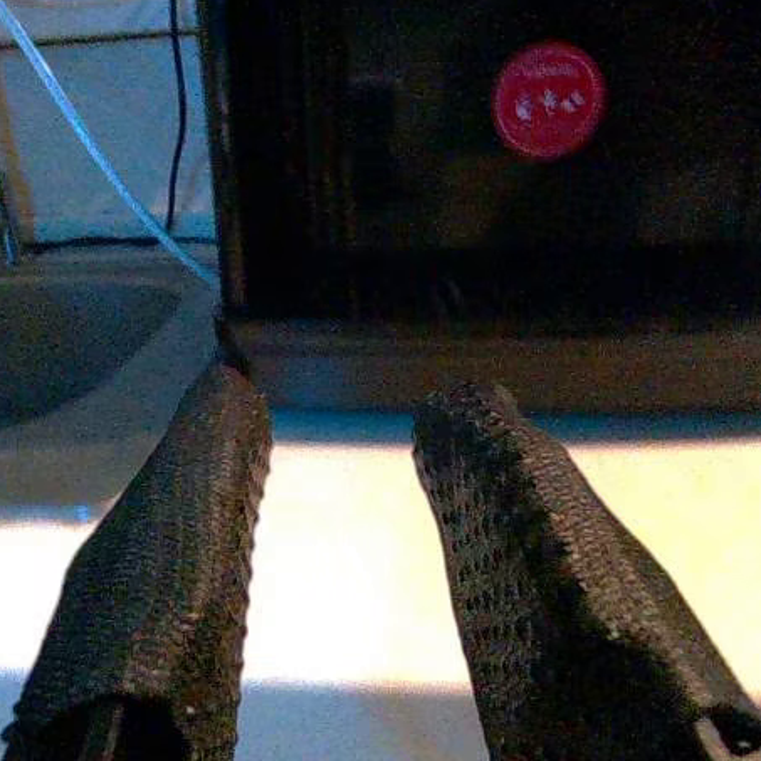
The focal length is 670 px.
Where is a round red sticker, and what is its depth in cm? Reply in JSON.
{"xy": [548, 99], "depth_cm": 29.9}
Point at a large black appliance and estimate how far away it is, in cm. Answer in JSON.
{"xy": [521, 140], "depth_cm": 30.7}
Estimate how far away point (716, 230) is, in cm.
30.2
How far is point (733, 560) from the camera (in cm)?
19.0
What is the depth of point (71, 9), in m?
0.547
